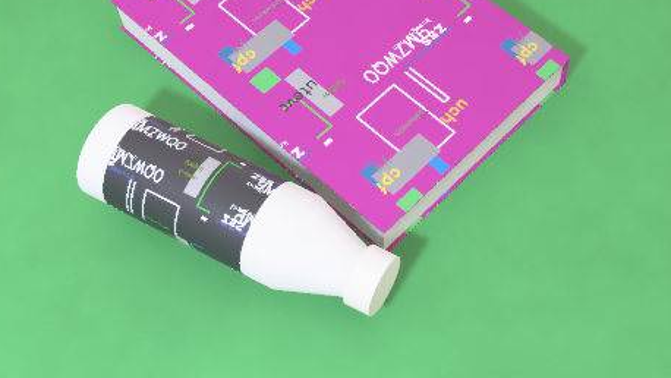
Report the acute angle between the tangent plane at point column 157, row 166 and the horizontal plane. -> 14 deg
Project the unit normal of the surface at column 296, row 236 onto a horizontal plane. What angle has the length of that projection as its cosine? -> 66 deg
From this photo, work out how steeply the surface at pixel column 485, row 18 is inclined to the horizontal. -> 0 deg
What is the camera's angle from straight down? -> 29 deg
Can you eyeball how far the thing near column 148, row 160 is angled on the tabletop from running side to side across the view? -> 30 deg
